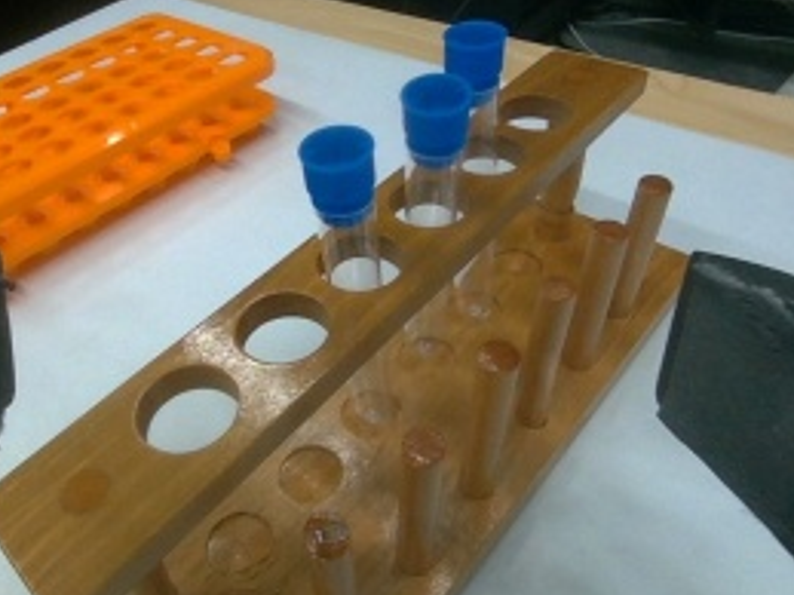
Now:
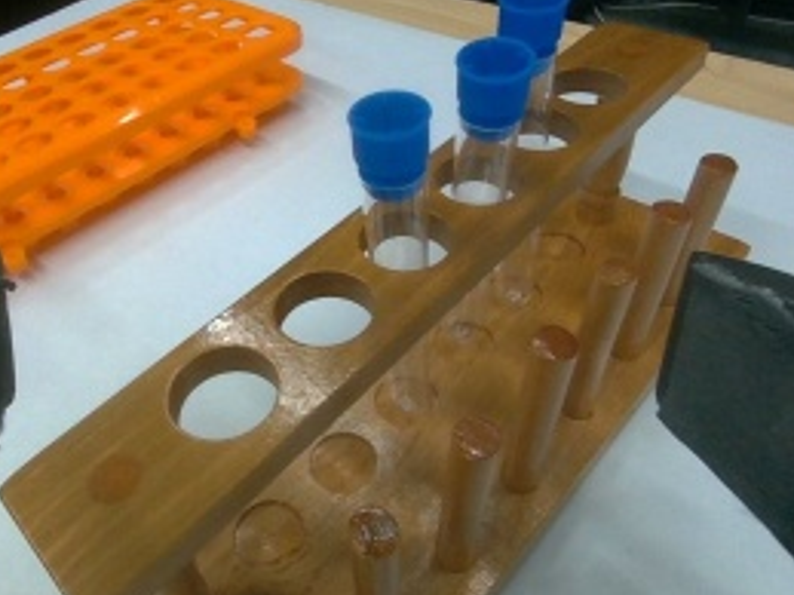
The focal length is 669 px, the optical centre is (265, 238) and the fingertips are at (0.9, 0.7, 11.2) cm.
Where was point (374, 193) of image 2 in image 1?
[327, 220]
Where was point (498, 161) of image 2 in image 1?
[445, 185]
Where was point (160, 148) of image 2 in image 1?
[138, 173]
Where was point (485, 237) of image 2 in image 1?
[436, 258]
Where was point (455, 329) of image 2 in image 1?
[418, 344]
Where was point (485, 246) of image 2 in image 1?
[435, 266]
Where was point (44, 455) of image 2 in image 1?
[20, 470]
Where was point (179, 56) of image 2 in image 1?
[156, 83]
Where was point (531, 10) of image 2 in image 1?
[473, 47]
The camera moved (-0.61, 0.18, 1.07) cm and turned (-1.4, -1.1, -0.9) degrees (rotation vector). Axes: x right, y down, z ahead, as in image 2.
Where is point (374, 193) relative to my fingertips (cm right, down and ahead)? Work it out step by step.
Same point in image 1: (327, 220)
Lens distortion: small
Without the rotation = (327, 220) rotated by (1.4, 1.1, 0.9) degrees = (340, 205)
Shift in x = 340 - 374 = -34 px
Pixels from centre = 340 - 265 = 75 px
Depth = (focal length * move right - pixels from centre * move ahead) / shift = (669 * (-0.61) - 75 * 1.07) / (-34) = (-408.09 - 80.25) / (-34) = -488.34 / (-34) = 14.4 cm
Right of the camera = (x - centre x) * depth / focal length = (374 - 265) * 14.4 / 669 = 2.3 cm
Down from the camera = (y - centre y) * depth / focal length = (193 - 238) * 14.4 / 669 = -1.0 cm
Offset = (right, down, depth) - fingertips = (2.3, -1.0, 14.4) - (0.9, 0.7, 11.2) = (1.4, -1.7, 3.2) cm
Between the fingers? no
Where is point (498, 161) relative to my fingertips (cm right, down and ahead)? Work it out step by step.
Same point in image 1: (445, 185)
Lens distortion: small
Without the rotation = (445, 185) rotated by (1.4, 1.1, 0.9) degrees = (460, 171)
Shift in x = 460 - 498 = -38 px
Pixels from centre = 460 - 265 = 195 px
Depth = (focal length * move right - pixels from centre * move ahead) / shift = (669 * (-0.61) - 195 * 1.07) / (-38) = (-408.09 - 208.65) / (-38) = -616.74 / (-38) = 16.2 cm
Right of the camera = (x - centre x) * depth / focal length = (498 - 265) * 16.2 / 669 = 5.6 cm
Down from the camera = (y - centre y) * depth / focal length = (161 - 238) * 16.2 / 669 = -1.9 cm
Offset = (right, down, depth) - fingertips = (5.6, -1.9, 16.2) - (0.9, 0.7, 11.2) = (4.7, -2.6, 5.0) cm
Between the fingers? no
